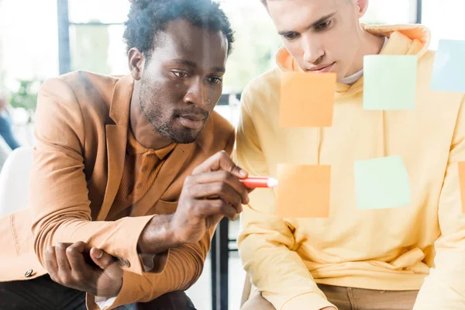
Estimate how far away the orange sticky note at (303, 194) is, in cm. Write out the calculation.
Endpoints: (275, 191), (330, 191)
Actual size: about 8.5 cm
Size in pixels = 330 - 275 = 55 px
Focal length: about 510 px
Depth = focal length * actual size / size in pixels = 510 * 8.5 / 55 = 78.8 cm
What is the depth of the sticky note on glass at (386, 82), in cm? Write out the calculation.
Endpoints: (390, 54), (390, 110)
Actual size: about 8.6 cm
Size in pixels = 110 - 54 = 56 px
Depth = focal length * actual size / size in pixels = 510 * 8.6 / 56 = 78.3 cm
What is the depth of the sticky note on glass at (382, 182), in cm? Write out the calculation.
Endpoints: (354, 183), (409, 183)
Actual size: about 8.9 cm
Size in pixels = 409 - 354 = 55 px
Depth = focal length * actual size / size in pixels = 510 * 8.9 / 55 = 82.5 cm
